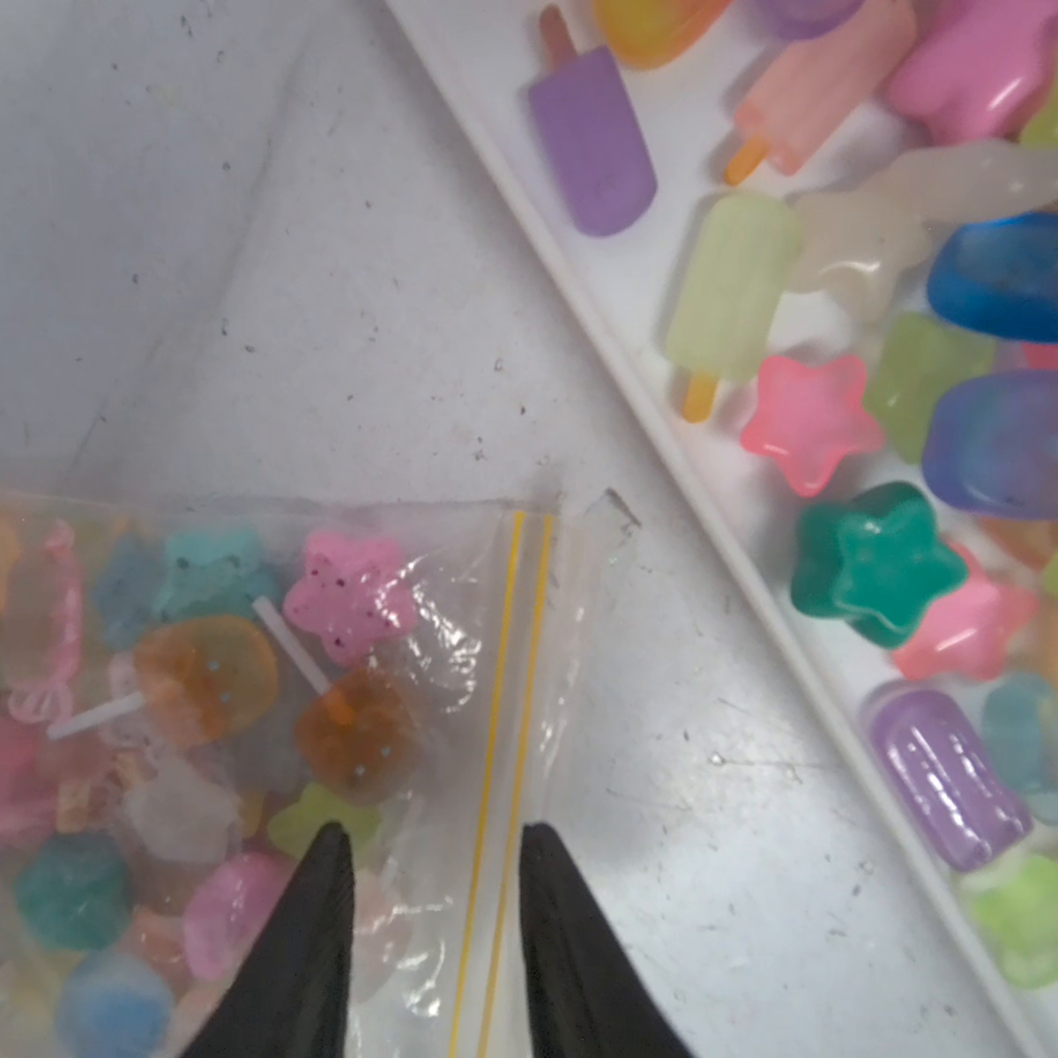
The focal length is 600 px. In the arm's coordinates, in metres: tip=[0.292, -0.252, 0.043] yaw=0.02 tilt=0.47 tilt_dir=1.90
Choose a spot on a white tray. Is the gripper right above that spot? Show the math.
White tray: pixel (724, 494)
Going straight down, the gripper lands at: (461, 797)
Gap right in the image ≈ 0.045 m
Gap up in the image ≈ 0.054 m
Image right, in the arm's axes = (cos(yaw), sin(yaw)) = (cos(0.02), sin(0.02)) = (1.000, 0.020)
Image up, in the arm's axes = (-sin(yaw), cos(yaw)) = (-0.020, 1.000)
Move = gap right · image right + gap up · image up = 0.045 · (1.000, 0.020) + 0.054 · (-0.020, 1.000) = (0.044, 0.055) m
New position = tip + move = (0.292, -0.252) + (0.044, 0.055) = (0.336, -0.197) m
Distance to move = √(0.044² + 0.055²) = 0.070 m
Lined up (within 0.02 m)? 0.070 ≥ 0.02, so no
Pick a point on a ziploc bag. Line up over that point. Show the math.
Ziploc bag: pixel (25, 725)
Going straight down, the gripper lands at: (461, 797)
Gap right in the image ≈ -0.082 m
Gap up in the image ≈ 0.015 m
Image right, in the arm's axes = (cos(yaw), sin(yaw)) = (cos(0.02), sin(0.02)) = (1.000, 0.020)
Image up, in the arm's axes = (-sin(yaw), cos(yaw)) = (-0.020, 1.000)
Move = gap right · image right + gap up · image up = -0.082 · (1.000, 0.020) + 0.015 · (-0.020, 1.000) = (-0.082, 0.013) m
New position = tip + move = (0.292, -0.252) + (-0.082, 0.013) = (0.210, -0.239) m
Distance to move = √((-0.082)² + 0.013²) = 0.083 m
Lined up before the move (within 0.02 m)? 0.083 ≥ 0.02, so no
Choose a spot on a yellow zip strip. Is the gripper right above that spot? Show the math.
Yellow zip strip: pixel (495, 692)
Going straight down, the gripper lands at: (461, 797)
Gap right in the image ≈ 0.006 m
Gap up in the image ≈ 0.019 m
Image right, in the arm's axes = (cos(yaw), sin(yaw)) = (cos(0.02), sin(0.02)) = (1.000, 0.020)
Image up, in the arm's axes = (-sin(yaw), cos(yaw)) = (-0.020, 1.000)
Move = gap right · image right + gap up · image up = 0.006 · (1.000, 0.020) + 0.019 · (-0.020, 1.000) = (0.006, 0.019) m
New position = tip + move = (0.292, -0.252) + (0.006, 0.019) = (0.298, -0.233) m
Distance to move = √(0.006² + 0.019²) = 0.01992 m
Lined up (within 0.02 m)? 0.01992 < 0.02, so yes
